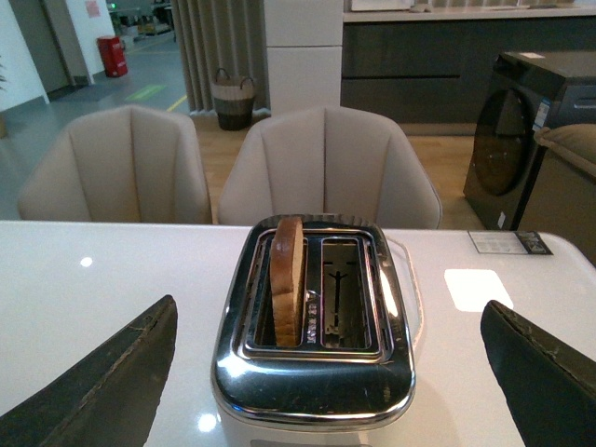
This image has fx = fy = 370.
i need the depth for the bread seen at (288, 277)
about 29.7 centimetres
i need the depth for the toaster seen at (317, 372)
about 26.1 centimetres
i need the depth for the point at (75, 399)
about 6.4 centimetres
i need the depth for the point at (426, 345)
about 51.3 centimetres
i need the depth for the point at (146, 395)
about 8.4 centimetres
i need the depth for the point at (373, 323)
about 30.0 centimetres
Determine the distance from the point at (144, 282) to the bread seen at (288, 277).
about 43.0 centimetres
